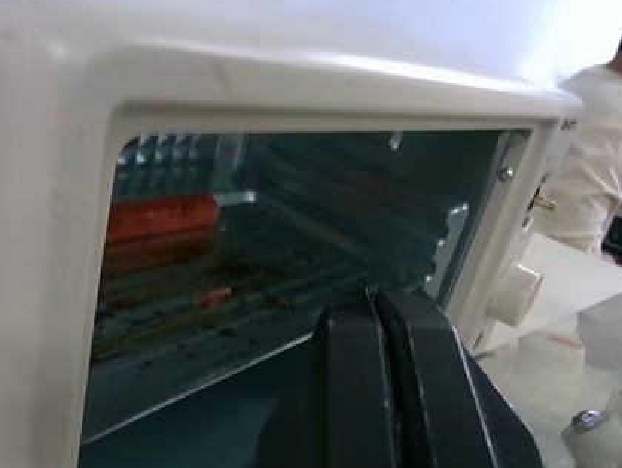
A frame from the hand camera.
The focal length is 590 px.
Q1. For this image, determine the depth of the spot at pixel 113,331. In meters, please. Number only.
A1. 0.284

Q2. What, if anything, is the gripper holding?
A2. Nothing

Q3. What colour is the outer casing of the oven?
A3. The outer casing of the oven is white.

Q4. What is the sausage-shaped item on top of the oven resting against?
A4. The sausage-shaped item is inside the oven, not on top of it.

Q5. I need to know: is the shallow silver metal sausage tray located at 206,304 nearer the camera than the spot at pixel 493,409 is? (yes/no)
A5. no

